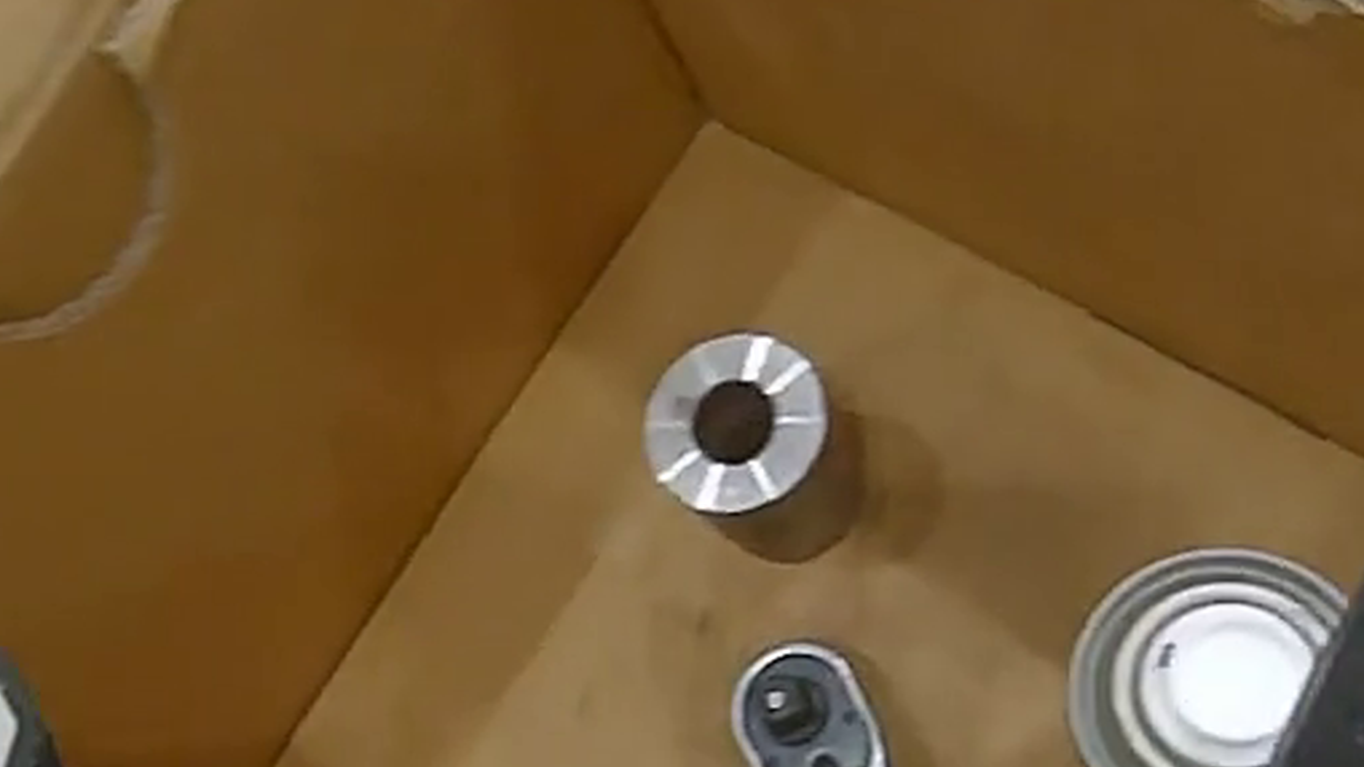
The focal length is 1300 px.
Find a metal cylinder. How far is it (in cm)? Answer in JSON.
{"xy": [738, 433], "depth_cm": 27.8}
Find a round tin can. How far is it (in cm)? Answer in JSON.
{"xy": [1191, 669], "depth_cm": 27.3}
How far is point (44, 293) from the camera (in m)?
0.220
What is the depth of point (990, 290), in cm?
30.9
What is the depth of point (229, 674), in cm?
30.9
